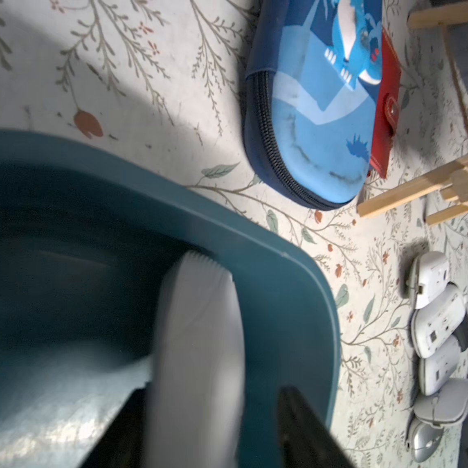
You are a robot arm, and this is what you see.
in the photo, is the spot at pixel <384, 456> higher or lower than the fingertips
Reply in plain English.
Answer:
In the photo, the spot at pixel <384, 456> appears lower than the fingertips.
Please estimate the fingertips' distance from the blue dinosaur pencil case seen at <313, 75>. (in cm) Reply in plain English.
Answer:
Measured at the fingertips, my distance to the blue dinosaur pencil case seen at <313, 75> is 16 centimetres.
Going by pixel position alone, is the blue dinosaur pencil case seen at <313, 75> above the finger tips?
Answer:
Yes.
